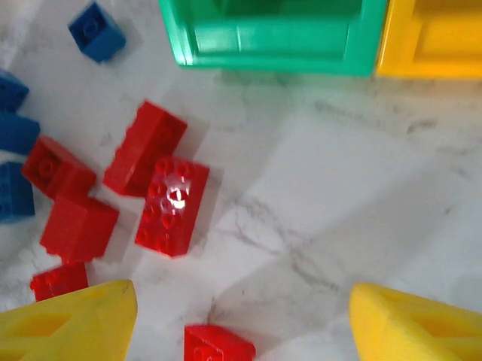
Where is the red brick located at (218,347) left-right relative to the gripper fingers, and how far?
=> 1.3 centimeters left
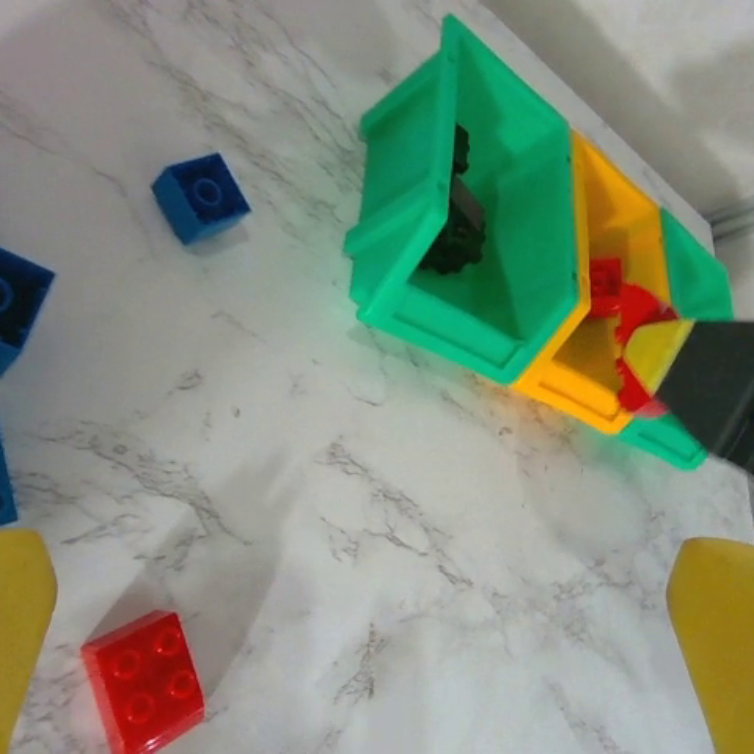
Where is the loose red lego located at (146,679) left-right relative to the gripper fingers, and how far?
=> 7.6 centimeters left
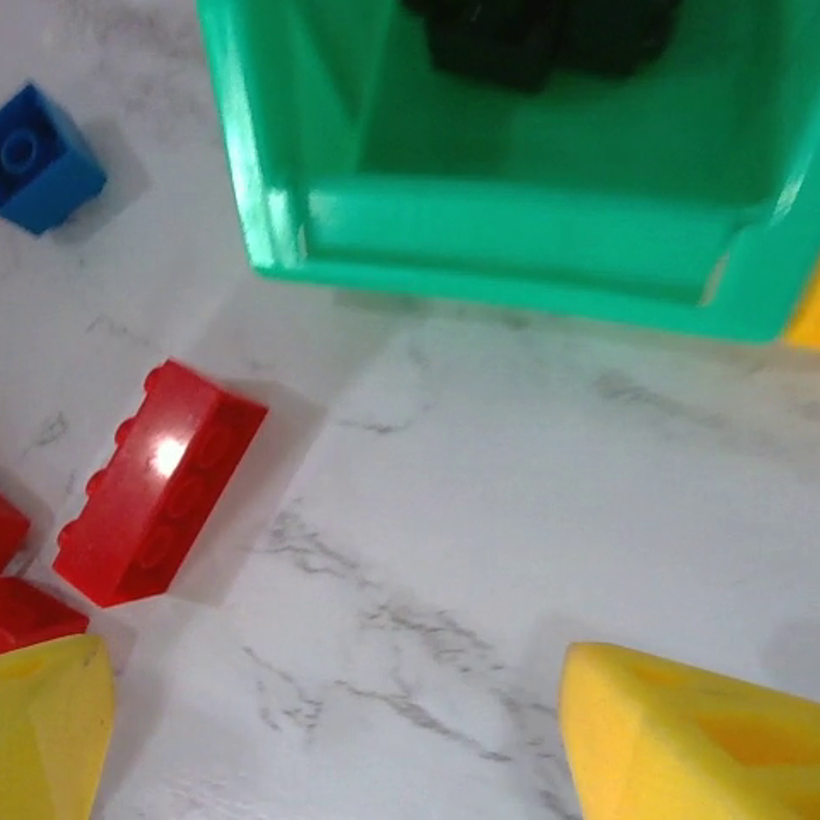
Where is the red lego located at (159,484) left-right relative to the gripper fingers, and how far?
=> 4.5 centimeters left
